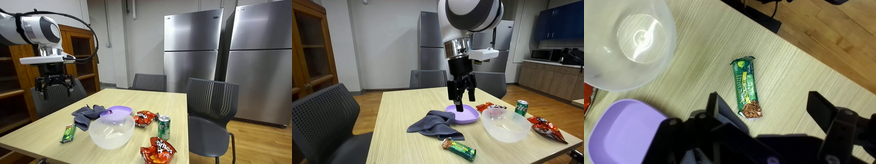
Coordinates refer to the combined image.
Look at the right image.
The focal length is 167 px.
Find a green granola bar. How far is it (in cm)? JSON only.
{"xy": [746, 84], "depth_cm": 34.5}
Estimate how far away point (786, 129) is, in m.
0.37
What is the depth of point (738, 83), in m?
0.35
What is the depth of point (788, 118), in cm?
36.7
